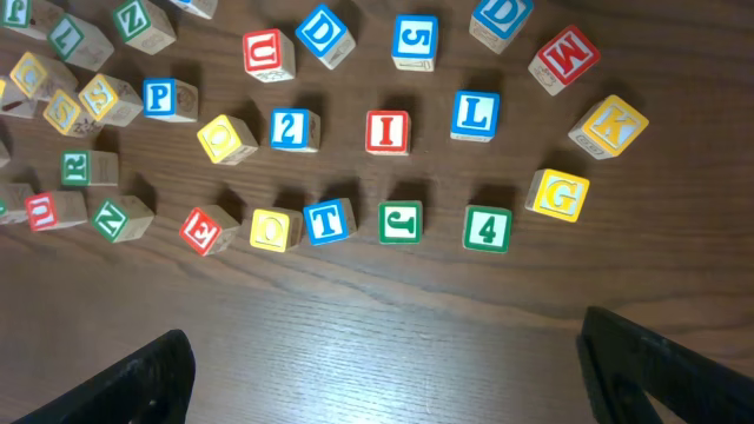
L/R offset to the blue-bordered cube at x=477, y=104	right 7.1 cm
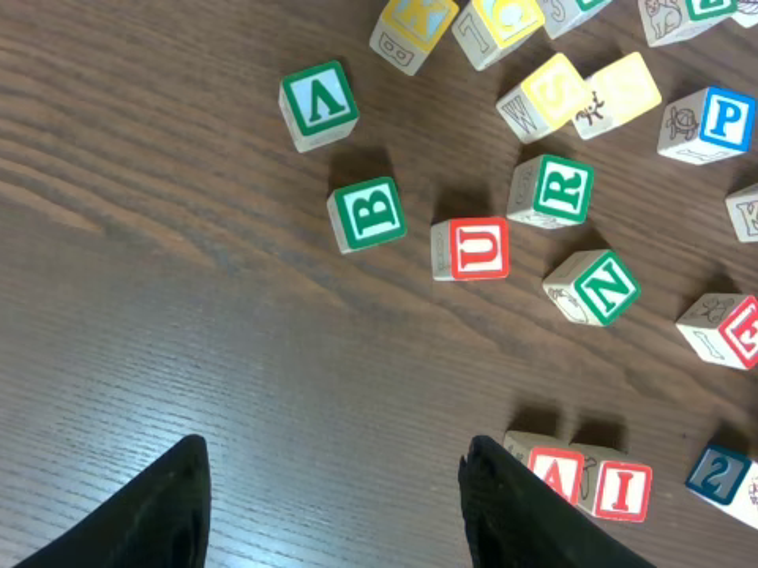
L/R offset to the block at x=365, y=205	right 1.6 cm
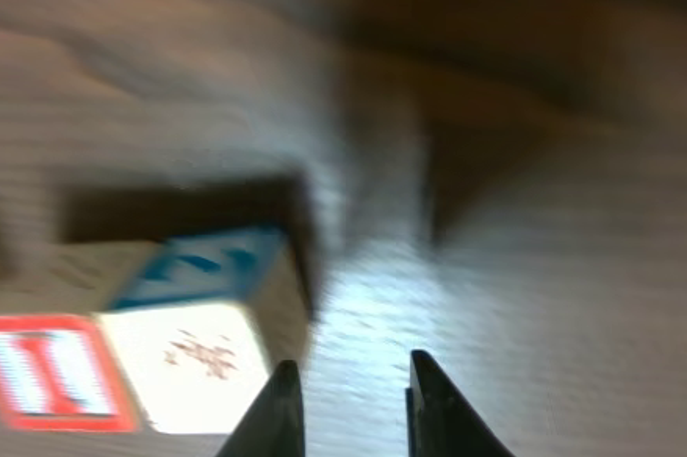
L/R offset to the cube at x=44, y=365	left 5.9 cm
